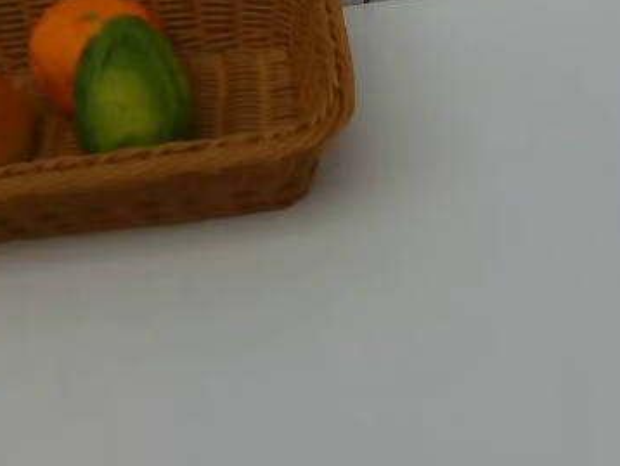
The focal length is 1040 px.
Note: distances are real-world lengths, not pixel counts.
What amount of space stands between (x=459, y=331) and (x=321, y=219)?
0.107 metres

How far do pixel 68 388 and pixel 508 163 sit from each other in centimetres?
25.7

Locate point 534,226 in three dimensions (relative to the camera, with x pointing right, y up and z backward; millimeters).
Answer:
(114, 4, -528)

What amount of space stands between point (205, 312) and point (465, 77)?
0.224 metres

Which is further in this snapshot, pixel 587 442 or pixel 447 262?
pixel 447 262

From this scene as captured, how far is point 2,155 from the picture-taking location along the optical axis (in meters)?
0.566

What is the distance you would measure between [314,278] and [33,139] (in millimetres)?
197

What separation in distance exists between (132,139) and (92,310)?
0.287 feet

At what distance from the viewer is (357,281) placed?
515 mm

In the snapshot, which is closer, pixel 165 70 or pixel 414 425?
pixel 414 425

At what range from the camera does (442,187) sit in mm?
556

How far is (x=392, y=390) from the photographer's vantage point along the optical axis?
1.524ft

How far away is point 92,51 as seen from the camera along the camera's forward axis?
53.5 centimetres

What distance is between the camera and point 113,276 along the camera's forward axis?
21.20 inches

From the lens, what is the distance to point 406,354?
18.82 inches

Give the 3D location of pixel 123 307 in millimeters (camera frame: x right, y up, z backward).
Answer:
(-93, -37, -522)

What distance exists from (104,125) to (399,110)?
0.178 m

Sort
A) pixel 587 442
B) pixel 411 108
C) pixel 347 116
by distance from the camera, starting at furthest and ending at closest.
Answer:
pixel 411 108
pixel 347 116
pixel 587 442

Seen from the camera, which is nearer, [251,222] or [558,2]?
[251,222]

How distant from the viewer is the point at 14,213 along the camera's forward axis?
1.744 feet

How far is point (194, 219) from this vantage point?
55.7cm

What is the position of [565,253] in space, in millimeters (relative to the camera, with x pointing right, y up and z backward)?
(126, -10, -511)

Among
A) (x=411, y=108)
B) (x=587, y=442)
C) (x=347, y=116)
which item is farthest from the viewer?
(x=411, y=108)
